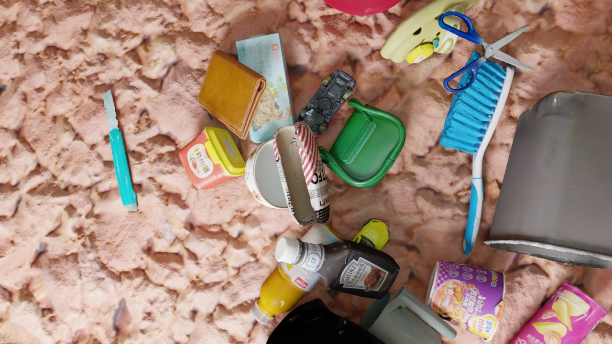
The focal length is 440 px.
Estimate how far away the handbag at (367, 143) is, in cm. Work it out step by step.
Endpoints: (386, 111), (342, 180)
Real span ≈ 13.1 cm
Span in pixels = √((386 − 342)² + (180 − 111)²) = 82 px
Depth = focal length × real span / span in pixels = 440 × 13.1 / 82 = 70.3 cm
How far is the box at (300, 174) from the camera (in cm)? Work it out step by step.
Endpoints: (288, 125), (312, 225)
Real span ≈ 16.2 cm
Span in pixels = √((312 − 288)² + (225 − 125)²) = 103 px
Depth = focal length × real span / span in pixels = 440 × 16.2 / 103 = 69.2 cm
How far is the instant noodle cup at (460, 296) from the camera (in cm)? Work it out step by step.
Endpoints: (427, 292), (503, 308)
Real span ≈ 11.9 cm
Span in pixels = √((503 − 427)² + (308 − 292)²) = 78 px
Depth = focal length × real span / span in pixels = 440 × 11.9 / 78 = 67.1 cm
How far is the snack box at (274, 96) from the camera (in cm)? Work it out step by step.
Endpoints: (255, 35), (271, 139)
Real span ≈ 17.6 cm
Span in pixels = √((271 − 255)² + (139 − 35)²) = 105 px
Depth = focal length × real span / span in pixels = 440 × 17.6 / 105 = 73.8 cm
